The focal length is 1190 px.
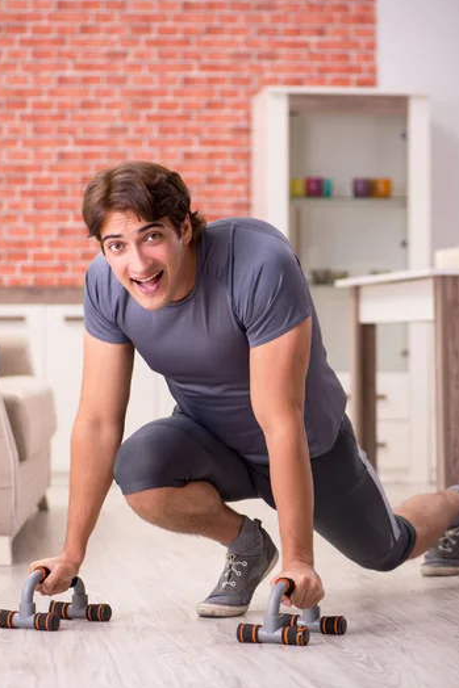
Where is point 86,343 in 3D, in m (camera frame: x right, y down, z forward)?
(-0.29, 0.00, 2.40)

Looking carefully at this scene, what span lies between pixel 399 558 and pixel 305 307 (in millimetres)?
715

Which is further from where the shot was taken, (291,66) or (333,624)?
(291,66)

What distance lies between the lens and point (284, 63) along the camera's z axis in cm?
595

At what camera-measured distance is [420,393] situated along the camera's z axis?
5.48m

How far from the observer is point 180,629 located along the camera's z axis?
2366mm

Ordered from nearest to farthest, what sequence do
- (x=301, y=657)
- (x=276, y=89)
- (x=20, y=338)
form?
(x=301, y=657), (x=20, y=338), (x=276, y=89)

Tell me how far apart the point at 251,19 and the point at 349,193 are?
1047 mm

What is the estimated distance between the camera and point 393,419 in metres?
5.48

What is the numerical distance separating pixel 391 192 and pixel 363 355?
5.03 feet

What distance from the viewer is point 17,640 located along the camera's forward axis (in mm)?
2271

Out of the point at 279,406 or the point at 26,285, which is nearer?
the point at 279,406

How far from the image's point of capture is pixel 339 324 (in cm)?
570

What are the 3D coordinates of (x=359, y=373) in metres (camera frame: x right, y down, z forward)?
(0.47, 0.11, 4.32)

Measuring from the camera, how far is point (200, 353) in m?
2.30

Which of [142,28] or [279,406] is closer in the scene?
[279,406]

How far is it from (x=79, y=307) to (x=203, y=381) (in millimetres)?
3011

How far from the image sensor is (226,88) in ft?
19.4

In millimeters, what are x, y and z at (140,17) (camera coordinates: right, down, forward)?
(-439, -1605, 5893)

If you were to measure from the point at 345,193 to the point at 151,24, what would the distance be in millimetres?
1294

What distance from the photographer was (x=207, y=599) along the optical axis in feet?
8.27

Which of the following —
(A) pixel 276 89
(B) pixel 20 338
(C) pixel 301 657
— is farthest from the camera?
(A) pixel 276 89

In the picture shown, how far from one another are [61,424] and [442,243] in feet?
6.86
